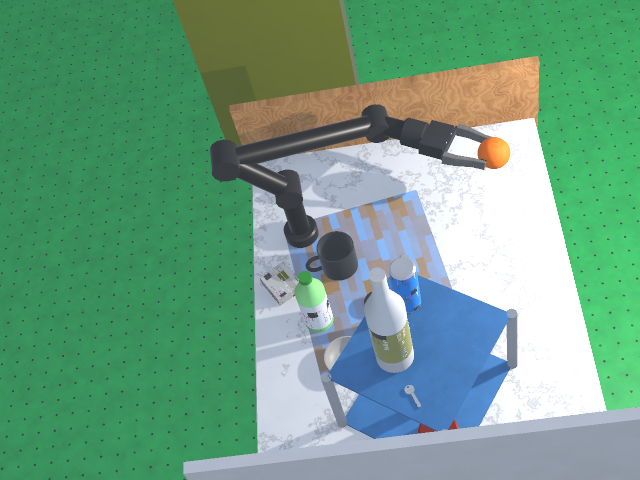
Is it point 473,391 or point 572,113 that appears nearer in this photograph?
point 473,391

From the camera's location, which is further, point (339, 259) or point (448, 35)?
point (448, 35)

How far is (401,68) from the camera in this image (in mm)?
3733

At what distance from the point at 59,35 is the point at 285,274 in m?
2.350

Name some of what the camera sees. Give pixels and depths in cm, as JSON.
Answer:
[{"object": "bottle", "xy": [388, 325], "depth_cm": 175.4}]

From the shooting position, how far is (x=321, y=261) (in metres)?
2.279

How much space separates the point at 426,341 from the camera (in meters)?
1.933

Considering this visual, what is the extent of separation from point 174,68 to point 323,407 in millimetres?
2188

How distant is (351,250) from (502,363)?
0.433 metres

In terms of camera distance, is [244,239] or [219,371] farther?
[244,239]

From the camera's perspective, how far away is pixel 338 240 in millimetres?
2326

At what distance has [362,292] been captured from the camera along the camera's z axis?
7.498ft

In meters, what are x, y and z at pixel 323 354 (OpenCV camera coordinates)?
(0.008, 0.261, 2.209)

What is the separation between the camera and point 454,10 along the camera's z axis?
3.865 meters

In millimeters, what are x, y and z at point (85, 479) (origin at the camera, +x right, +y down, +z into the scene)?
(-720, 736, 2974)

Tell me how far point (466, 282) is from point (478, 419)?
1.137ft

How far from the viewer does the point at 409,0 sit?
3.942 metres

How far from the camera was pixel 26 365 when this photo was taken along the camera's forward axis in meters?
3.247
